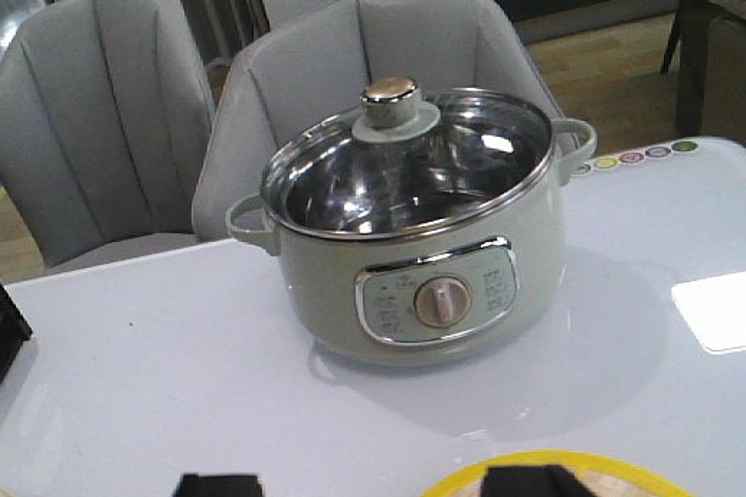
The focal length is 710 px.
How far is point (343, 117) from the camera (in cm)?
63.1
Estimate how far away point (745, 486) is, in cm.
44.9
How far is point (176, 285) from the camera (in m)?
0.778
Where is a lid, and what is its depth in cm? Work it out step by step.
Pixel: (428, 140)
Edges: (268, 164), (550, 150)
Size in pixels = √((550 − 268)² + (164 − 150)²) = 282 px
Physical size ≈ 23.5 cm
Depth = focal length × physical size ÷ size in pixels = 710 × 23.5 ÷ 282 = 59.2 cm
